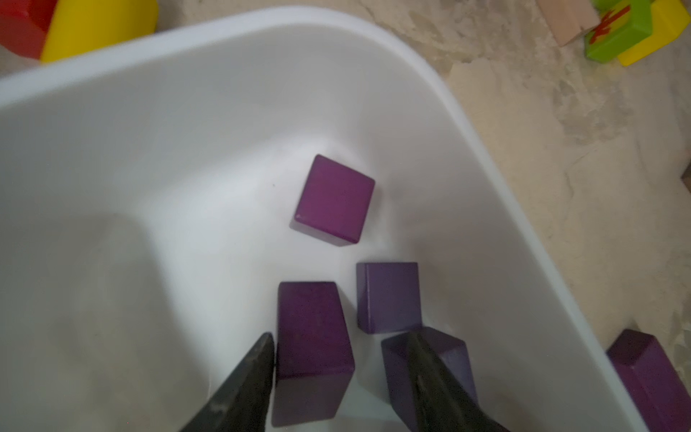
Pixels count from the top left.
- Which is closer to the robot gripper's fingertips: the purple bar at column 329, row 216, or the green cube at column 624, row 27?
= purple bar
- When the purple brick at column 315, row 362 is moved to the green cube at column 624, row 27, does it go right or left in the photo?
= right
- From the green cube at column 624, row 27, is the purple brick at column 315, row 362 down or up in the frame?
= down
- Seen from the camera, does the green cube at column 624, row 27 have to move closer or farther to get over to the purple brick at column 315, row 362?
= closer
